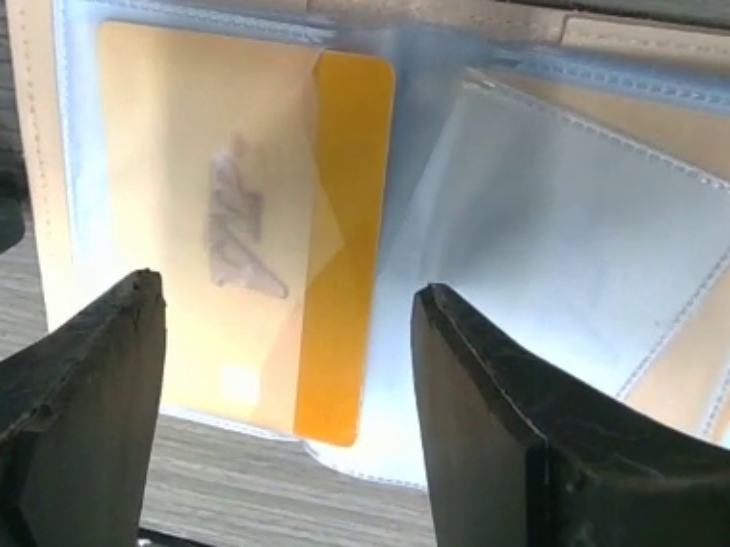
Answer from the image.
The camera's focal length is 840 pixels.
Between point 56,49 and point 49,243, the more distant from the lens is point 49,243.
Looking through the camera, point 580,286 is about 6 inches away.
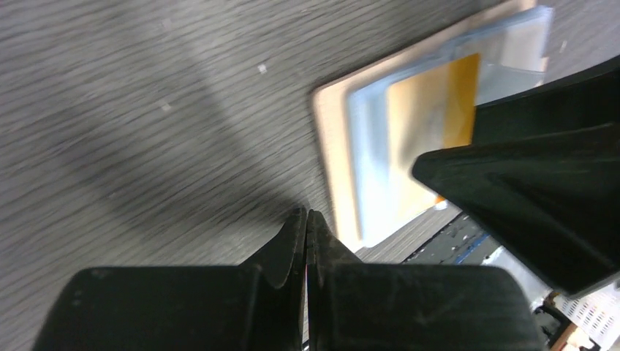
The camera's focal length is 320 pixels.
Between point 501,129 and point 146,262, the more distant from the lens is point 501,129.
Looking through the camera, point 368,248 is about 8 inches away.
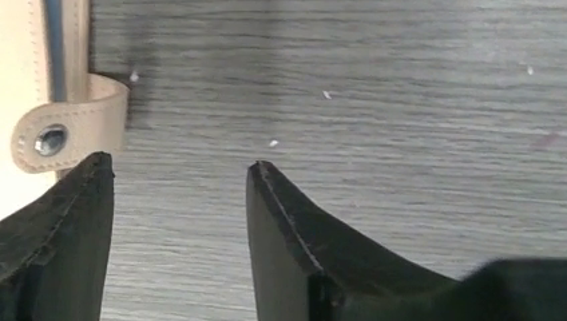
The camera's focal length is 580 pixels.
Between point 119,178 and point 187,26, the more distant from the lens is point 119,178.
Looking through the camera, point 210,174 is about 8 inches away.
